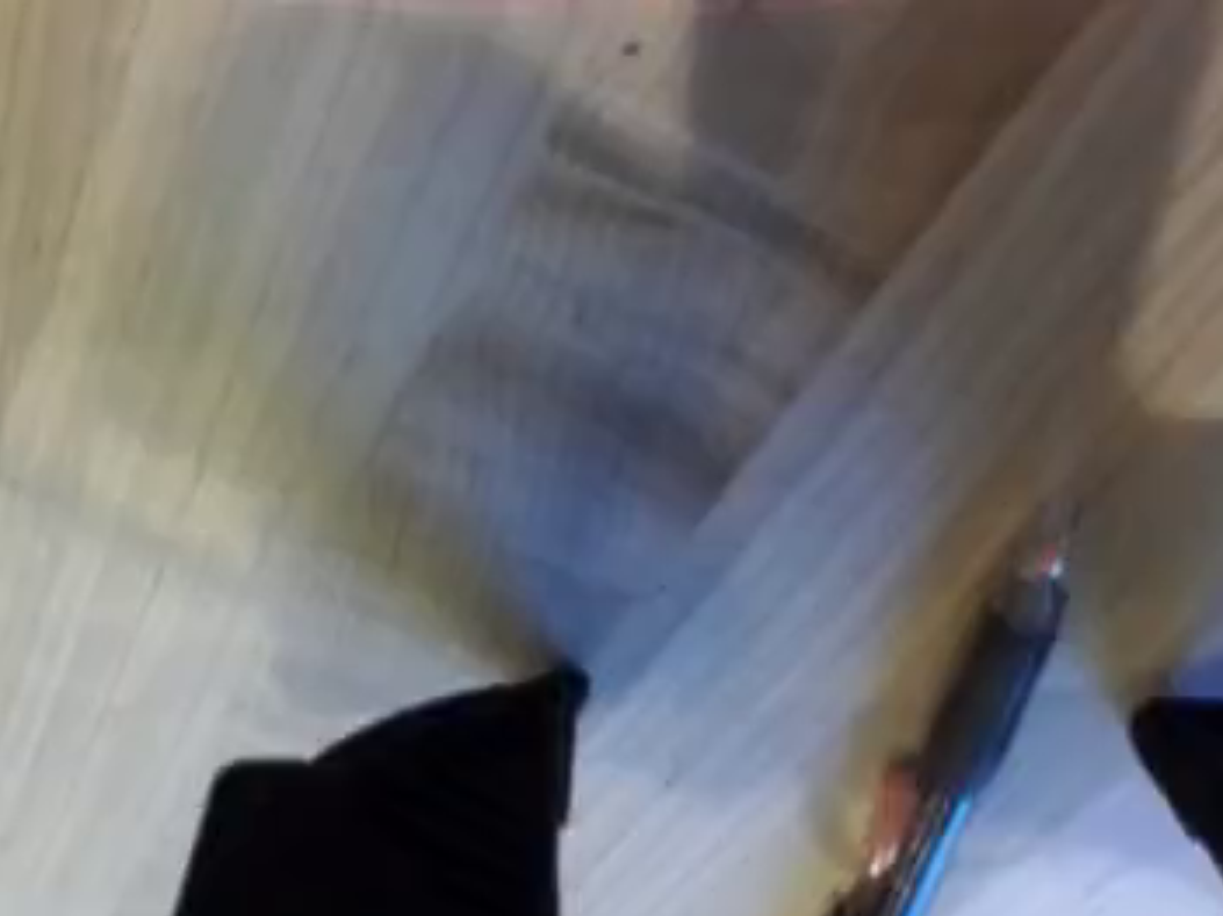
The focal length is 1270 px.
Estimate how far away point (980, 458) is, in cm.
17.7
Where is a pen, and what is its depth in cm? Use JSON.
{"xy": [935, 781], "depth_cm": 20.7}
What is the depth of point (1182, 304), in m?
0.163
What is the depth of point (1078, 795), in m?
0.217
